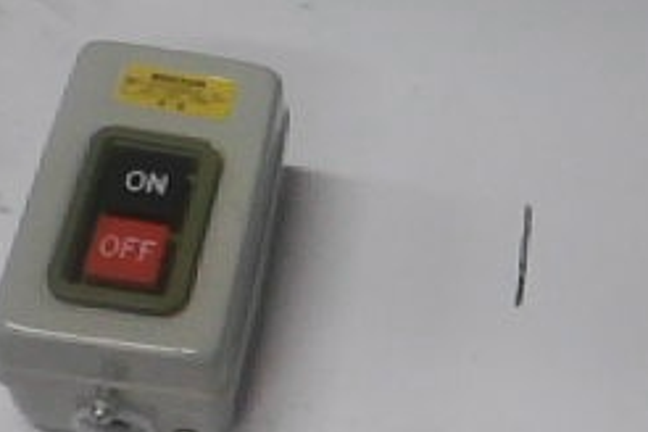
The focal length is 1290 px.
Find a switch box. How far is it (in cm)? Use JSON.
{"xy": [127, 293], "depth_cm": 30.7}
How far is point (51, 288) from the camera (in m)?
0.306
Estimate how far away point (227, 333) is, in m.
0.311
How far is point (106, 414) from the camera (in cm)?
32.3
